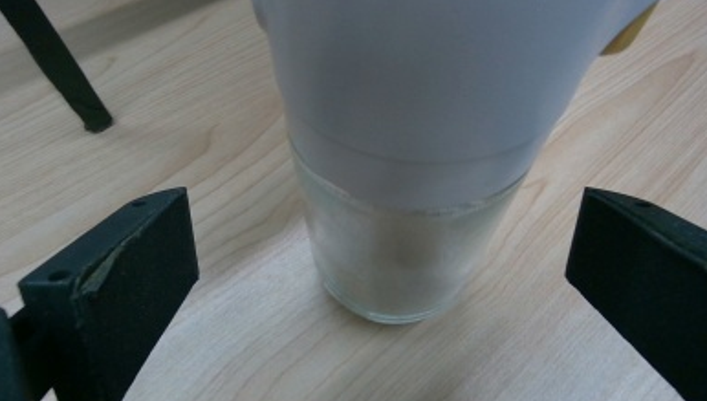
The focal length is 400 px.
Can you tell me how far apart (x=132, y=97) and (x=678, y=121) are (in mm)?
290

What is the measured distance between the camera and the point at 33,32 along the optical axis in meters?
0.146

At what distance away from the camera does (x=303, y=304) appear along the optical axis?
0.153m

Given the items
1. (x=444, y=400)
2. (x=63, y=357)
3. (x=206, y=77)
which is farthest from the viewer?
(x=206, y=77)

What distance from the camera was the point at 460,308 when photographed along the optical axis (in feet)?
0.501

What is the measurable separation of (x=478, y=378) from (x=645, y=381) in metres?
0.057

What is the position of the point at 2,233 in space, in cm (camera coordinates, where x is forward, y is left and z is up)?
(16.9, 15.2, -1.4)

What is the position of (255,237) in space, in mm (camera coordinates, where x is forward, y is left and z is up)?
(167, 41, -15)

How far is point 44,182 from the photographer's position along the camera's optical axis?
0.597 feet

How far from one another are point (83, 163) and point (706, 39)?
14.42 inches

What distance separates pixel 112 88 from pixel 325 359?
18.6 centimetres

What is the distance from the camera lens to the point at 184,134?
19.9 centimetres

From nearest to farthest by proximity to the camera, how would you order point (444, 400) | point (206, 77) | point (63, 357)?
point (63, 357) → point (444, 400) → point (206, 77)

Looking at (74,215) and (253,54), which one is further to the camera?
(253,54)

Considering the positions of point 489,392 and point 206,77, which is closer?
point 489,392

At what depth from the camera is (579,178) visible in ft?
0.614

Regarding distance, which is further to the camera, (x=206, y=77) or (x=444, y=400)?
(x=206, y=77)

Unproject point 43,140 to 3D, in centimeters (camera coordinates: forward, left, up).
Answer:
(19.6, 15.6, 3.0)

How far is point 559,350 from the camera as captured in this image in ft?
0.472

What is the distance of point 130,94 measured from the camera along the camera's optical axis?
0.702ft

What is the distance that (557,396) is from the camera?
0.135 metres

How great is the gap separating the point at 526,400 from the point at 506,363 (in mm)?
13

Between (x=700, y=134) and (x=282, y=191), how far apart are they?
8.32 inches
